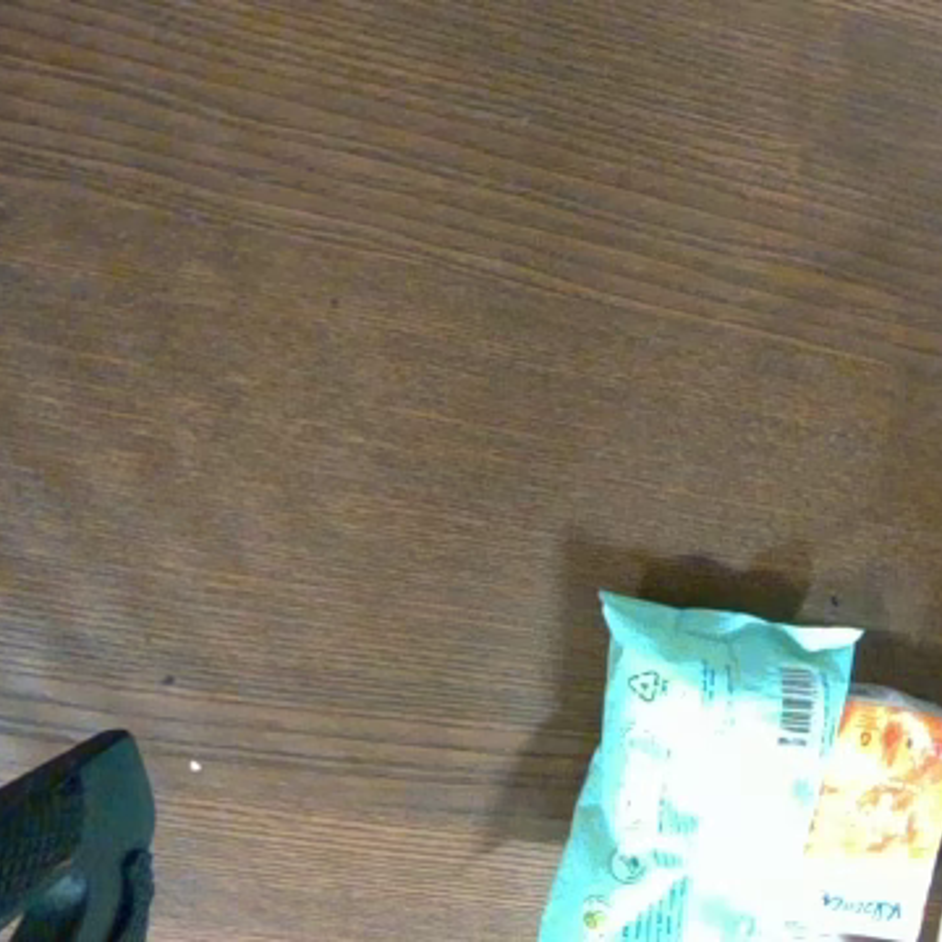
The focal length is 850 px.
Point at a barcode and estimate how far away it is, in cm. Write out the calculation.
Position in the image: (796, 681)
Edge pixels: (798, 668), (798, 744)
Apparent size = 744 − 668 = 76 px
Physical size ≈ 2.2 cm
Distance = focal length × physical size / apparent size = 850 × 2.2 / 76 = 24.6 cm
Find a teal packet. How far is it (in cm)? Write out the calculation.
Position in the image: (726, 681)
Edge pixels: (591, 767), (815, 804)
Apparent size = √((815 − 591)² + (804 − 767)²) = 227 px
Physical size ≈ 6.8 cm
Distance = focal length × physical size / apparent size = 850 × 6.8 / 227 = 25.5 cm
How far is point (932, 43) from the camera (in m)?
0.270
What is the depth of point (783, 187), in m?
0.269
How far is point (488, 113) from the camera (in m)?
0.257
